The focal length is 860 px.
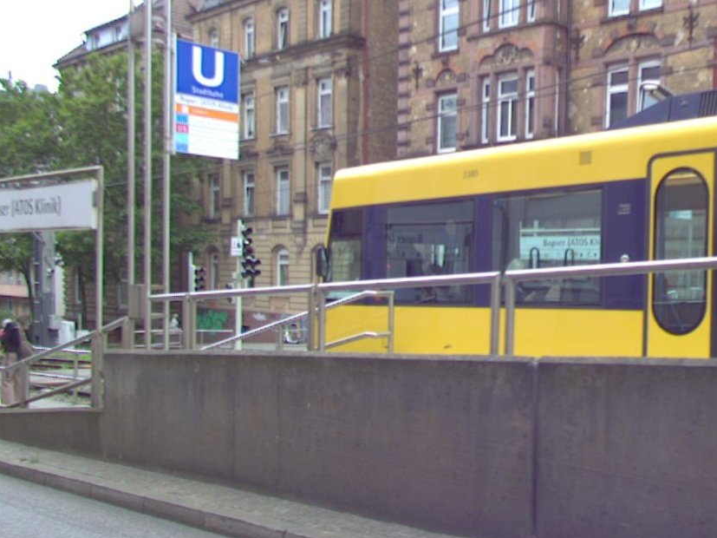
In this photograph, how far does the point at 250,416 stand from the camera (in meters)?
6.94

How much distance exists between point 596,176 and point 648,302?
51.5 inches

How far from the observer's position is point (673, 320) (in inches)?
303

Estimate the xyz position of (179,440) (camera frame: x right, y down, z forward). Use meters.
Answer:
(-1.51, 1.45, 7.74)

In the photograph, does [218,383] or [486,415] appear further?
[218,383]

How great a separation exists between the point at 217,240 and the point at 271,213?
4.58 metres

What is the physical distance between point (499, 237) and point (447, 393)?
23.8 ft

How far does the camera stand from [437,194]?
9828 millimetres

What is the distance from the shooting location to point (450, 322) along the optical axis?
959 cm

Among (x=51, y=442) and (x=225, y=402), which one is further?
(x=51, y=442)

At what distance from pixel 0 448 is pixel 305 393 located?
561cm

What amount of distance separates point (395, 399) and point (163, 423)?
3.04m

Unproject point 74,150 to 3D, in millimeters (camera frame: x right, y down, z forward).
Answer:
(-12636, -5177, 42103)

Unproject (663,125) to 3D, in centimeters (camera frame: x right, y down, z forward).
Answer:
(281, -129, 773)

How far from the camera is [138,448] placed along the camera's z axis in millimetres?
8243

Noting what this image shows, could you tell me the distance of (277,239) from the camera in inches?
1593

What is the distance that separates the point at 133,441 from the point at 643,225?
16.7ft

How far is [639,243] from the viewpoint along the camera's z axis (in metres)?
7.80

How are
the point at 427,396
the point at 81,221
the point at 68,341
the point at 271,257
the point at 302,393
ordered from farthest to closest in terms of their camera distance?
the point at 271,257 → the point at 68,341 → the point at 81,221 → the point at 302,393 → the point at 427,396

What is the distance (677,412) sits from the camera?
4080 mm

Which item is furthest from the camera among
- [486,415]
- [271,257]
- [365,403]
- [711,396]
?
[271,257]

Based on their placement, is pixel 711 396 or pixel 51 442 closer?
pixel 711 396

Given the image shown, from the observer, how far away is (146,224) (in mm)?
8620
